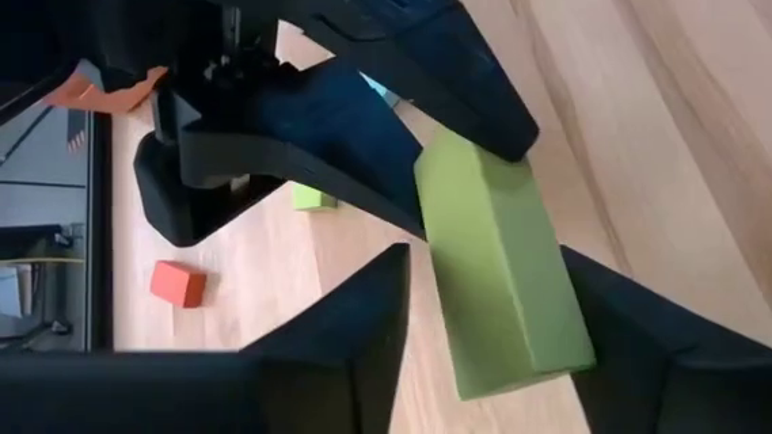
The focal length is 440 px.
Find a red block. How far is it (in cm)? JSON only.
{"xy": [177, 280], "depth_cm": 37.0}
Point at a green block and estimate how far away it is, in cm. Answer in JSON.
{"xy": [520, 343], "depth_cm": 7.4}
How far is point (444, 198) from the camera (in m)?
0.098
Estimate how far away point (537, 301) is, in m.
0.078
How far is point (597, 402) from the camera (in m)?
0.080
